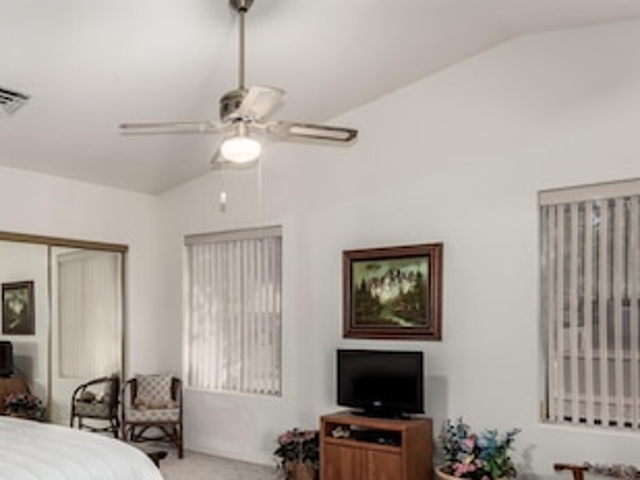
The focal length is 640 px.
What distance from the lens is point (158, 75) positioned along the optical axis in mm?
4165

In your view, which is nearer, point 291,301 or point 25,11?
point 25,11

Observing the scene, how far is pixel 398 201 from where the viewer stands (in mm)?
5048

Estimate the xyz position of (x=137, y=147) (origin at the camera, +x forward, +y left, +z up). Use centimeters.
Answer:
(519, 151, 75)

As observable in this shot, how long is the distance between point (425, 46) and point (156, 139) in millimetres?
2141

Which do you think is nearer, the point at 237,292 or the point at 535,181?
the point at 535,181

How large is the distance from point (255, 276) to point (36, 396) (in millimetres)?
2215

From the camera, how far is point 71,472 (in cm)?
225

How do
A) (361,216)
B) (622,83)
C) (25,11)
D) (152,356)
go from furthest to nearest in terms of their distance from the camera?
(152,356), (361,216), (622,83), (25,11)

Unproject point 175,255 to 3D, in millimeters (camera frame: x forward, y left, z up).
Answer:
(6283, 1471, -162)

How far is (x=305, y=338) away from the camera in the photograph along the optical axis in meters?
5.35

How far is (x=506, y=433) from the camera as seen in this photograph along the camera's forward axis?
4460 millimetres

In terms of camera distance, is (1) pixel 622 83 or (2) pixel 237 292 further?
(2) pixel 237 292

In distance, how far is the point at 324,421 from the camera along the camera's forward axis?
186 inches

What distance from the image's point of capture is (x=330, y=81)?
4.72m

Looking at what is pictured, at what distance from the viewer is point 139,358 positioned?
6.09 metres

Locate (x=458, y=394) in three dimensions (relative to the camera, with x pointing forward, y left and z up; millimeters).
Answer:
(4668, -970, -1120)

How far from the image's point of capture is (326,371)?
523 cm

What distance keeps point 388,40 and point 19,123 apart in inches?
101

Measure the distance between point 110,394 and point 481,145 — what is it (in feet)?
12.3

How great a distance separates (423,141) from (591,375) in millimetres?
1981

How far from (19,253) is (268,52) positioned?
9.04 feet

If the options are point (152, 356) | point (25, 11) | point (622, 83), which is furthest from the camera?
point (152, 356)
